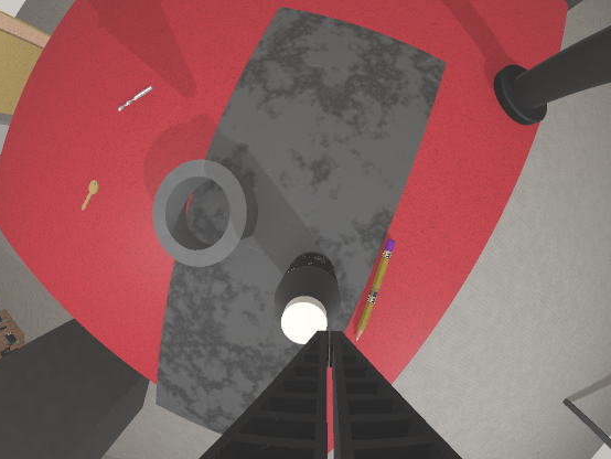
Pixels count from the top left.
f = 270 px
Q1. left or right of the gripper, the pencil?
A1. right

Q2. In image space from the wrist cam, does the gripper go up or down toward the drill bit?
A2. up

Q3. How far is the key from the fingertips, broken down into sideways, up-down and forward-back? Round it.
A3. 34 cm to the left, then 12 cm up, then 17 cm forward

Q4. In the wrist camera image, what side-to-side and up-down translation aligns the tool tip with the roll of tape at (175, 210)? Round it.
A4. 17 cm to the left, then 8 cm up

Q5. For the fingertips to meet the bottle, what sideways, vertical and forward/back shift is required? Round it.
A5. 1 cm to the left, then 1 cm up, then 6 cm forward

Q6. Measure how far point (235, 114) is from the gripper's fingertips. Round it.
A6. 28 cm

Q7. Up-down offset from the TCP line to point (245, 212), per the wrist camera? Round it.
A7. 7 cm up

